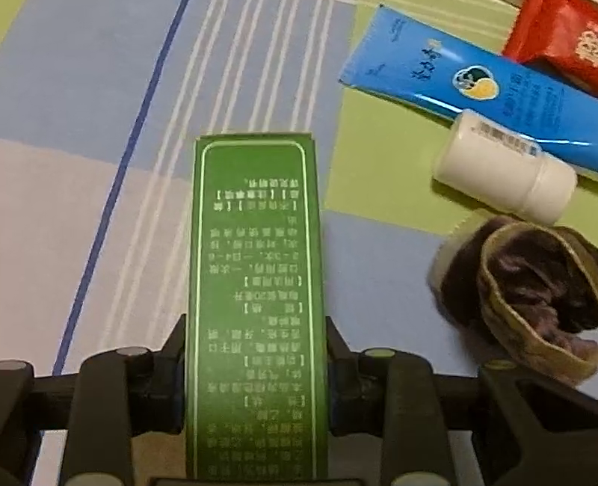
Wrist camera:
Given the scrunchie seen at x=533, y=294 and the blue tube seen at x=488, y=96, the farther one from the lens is the blue tube.
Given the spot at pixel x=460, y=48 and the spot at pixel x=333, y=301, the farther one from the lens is the spot at pixel x=460, y=48.
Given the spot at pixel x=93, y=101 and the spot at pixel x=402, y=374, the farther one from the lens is the spot at pixel x=93, y=101.
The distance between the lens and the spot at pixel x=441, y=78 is 8.2 inches.
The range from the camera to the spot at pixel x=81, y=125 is 7.7 inches.
